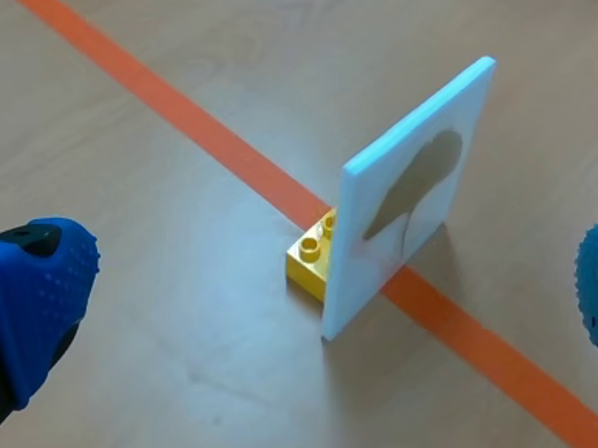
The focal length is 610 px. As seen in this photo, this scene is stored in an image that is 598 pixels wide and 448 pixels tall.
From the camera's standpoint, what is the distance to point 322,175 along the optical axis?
1.016 ft

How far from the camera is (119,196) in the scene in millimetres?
298

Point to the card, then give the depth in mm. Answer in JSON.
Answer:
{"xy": [407, 198], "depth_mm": 235}

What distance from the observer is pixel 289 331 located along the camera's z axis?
0.262m

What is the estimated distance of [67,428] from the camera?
237 mm

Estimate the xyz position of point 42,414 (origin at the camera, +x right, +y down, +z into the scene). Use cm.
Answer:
(-10.2, 7.6, 23.9)

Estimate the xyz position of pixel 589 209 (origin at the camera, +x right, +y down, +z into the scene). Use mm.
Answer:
(145, -7, 304)

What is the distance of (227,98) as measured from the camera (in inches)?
13.26

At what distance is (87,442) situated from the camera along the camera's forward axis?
0.234 m

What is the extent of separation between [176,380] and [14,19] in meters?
0.258

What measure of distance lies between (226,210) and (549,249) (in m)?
0.155

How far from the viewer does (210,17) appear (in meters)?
0.374

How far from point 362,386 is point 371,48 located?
20.7 cm

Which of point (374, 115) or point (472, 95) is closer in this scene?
point (472, 95)

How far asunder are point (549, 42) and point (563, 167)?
101 millimetres

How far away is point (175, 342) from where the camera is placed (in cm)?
25.8

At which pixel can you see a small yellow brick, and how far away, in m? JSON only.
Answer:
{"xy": [312, 255], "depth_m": 0.265}

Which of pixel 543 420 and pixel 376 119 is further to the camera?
pixel 376 119

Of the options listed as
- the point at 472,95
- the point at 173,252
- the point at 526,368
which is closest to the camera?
the point at 472,95
